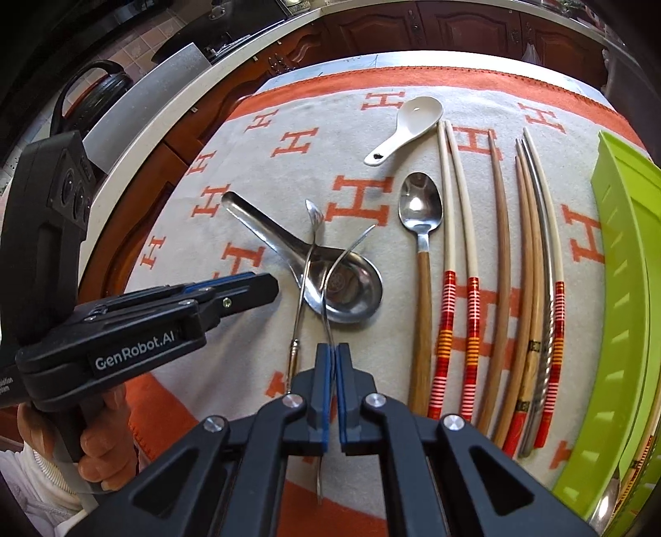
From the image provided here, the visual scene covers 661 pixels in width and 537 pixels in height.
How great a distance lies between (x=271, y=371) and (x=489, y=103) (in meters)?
0.307

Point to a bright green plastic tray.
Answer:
(620, 289)

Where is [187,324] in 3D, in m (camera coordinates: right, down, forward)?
(-0.054, 0.015, 0.082)

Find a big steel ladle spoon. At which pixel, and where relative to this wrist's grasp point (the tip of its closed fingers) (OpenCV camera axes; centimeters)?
[351, 289], offset (1.0, -3.4, 0.6)

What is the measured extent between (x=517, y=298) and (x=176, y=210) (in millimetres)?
362

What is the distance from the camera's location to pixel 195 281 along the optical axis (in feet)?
0.667

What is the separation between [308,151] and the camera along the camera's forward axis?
0.216m

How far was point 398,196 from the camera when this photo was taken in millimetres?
161

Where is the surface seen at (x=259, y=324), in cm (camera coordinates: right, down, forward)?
(-4.8, 2.7, 16.1)

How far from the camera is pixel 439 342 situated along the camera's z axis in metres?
0.117

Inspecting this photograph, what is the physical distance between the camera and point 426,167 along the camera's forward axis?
6.42 inches

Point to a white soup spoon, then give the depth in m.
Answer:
[407,128], 0.181 m

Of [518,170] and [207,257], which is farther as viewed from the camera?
[207,257]

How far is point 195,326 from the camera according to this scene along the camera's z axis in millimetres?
84

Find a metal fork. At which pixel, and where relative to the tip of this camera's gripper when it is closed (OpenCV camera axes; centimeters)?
(324, 290), offset (-0.5, -3.4, 1.1)

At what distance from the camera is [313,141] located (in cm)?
22.1

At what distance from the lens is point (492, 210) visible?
5.25 inches

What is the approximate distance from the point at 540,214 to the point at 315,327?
163 mm

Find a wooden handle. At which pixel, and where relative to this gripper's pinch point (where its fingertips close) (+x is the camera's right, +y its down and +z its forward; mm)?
(423, 303), offset (46, -27, -6)

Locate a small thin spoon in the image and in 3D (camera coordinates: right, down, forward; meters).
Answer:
(307,256), at (-0.014, -0.017, 0.149)

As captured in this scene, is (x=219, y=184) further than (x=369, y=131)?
Yes

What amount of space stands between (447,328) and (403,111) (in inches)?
7.50

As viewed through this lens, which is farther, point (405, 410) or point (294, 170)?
point (294, 170)
